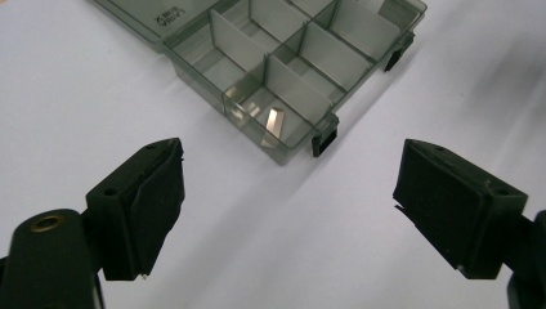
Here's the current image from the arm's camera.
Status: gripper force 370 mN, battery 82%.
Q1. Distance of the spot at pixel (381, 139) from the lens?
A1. Roughly 9.6 inches.

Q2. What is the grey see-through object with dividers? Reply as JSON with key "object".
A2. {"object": "compartment box"}

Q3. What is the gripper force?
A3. The gripper force is 370 mN.

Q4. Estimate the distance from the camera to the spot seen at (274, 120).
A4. The spot seen at (274, 120) sits about 9.3 inches away.

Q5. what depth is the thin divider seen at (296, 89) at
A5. Somewhere near 8.6 inches.

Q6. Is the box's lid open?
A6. Yes, the lid is open.

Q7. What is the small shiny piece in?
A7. A compartment of the grey box

